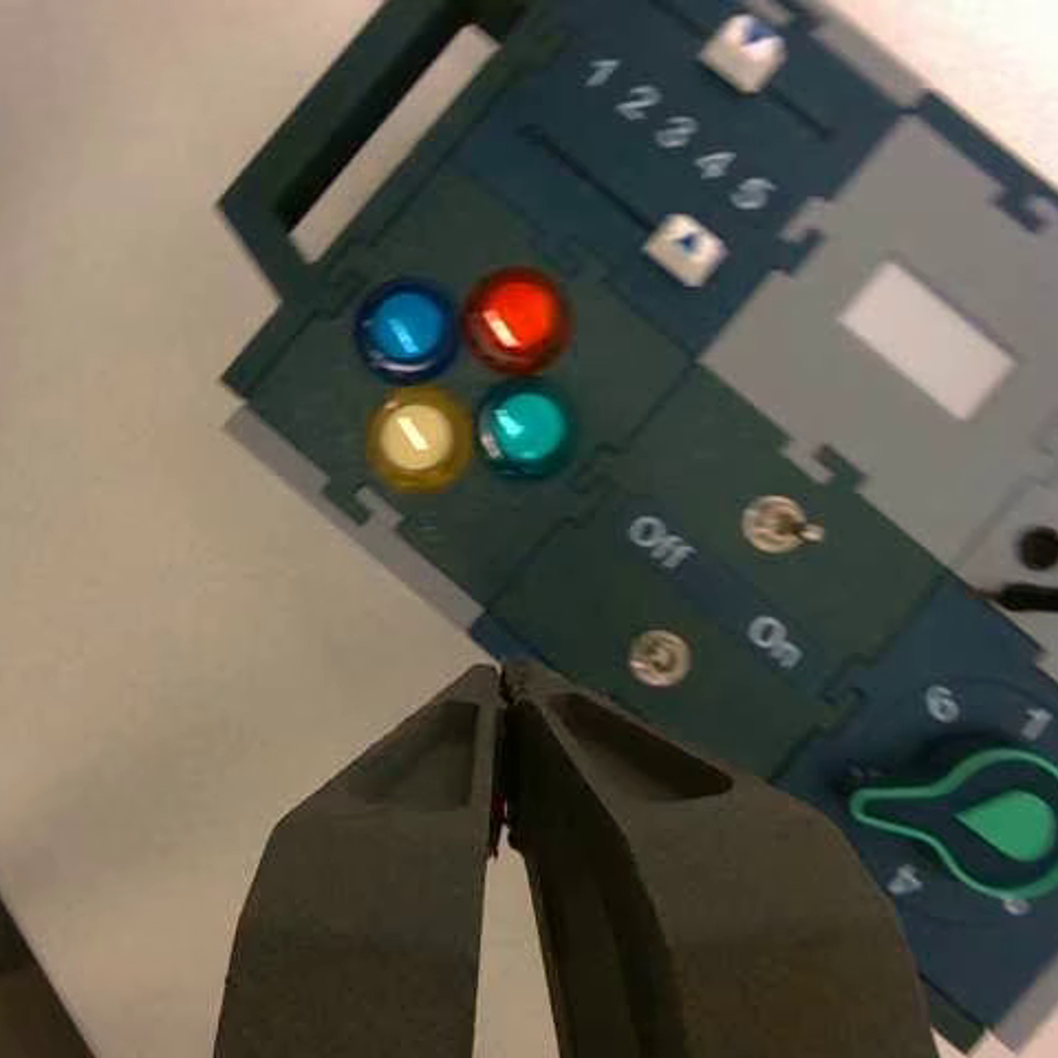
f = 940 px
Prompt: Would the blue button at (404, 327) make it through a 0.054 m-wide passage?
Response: Yes

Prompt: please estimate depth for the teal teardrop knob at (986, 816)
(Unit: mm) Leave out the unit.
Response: 260

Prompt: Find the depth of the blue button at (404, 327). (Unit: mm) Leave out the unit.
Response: 280

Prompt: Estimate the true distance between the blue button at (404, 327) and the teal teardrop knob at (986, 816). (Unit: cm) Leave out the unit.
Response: 21.7

